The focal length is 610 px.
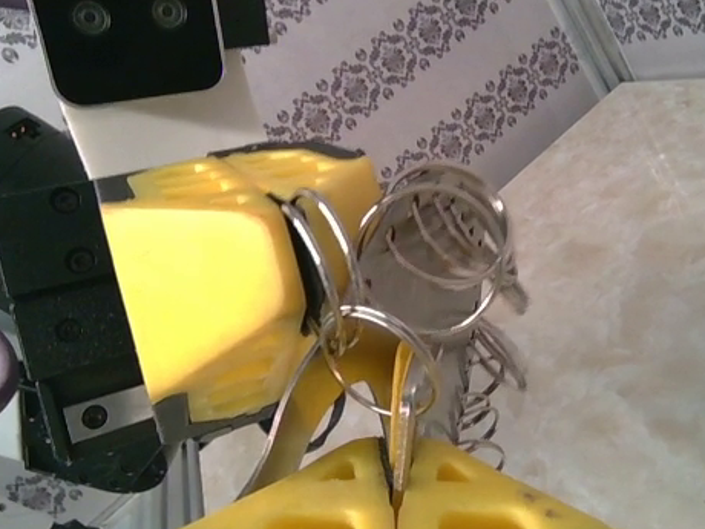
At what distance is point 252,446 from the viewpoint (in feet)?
2.143

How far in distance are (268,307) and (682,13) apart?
0.735 m

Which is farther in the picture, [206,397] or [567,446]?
[567,446]

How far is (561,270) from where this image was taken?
0.541 m

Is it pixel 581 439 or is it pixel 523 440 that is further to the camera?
pixel 523 440

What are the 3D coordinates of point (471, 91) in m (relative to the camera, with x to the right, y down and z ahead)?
(0.154, -0.225, 0.767)

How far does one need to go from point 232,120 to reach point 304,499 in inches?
4.80

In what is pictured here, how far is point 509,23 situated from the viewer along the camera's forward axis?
29.87 inches

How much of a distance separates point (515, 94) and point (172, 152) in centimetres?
70.0

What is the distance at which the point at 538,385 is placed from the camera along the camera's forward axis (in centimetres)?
45.1

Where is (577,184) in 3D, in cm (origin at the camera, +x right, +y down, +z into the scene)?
(24.5, -8.7, 64.0)

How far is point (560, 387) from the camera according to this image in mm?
436

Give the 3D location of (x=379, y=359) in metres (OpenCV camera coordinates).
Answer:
(0.005, 0.015, 0.099)

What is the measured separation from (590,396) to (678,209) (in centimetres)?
20.1

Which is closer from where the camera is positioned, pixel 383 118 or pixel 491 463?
pixel 491 463

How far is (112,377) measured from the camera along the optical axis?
0.518 ft

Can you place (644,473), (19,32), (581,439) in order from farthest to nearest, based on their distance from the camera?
1. (19,32)
2. (581,439)
3. (644,473)

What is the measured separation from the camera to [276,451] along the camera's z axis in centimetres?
9.9

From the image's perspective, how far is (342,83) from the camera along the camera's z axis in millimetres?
719

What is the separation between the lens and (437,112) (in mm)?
761

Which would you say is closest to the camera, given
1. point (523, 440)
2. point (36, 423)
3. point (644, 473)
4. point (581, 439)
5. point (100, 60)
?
point (100, 60)

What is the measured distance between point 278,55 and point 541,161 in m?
0.343

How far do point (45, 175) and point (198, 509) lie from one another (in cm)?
49.5
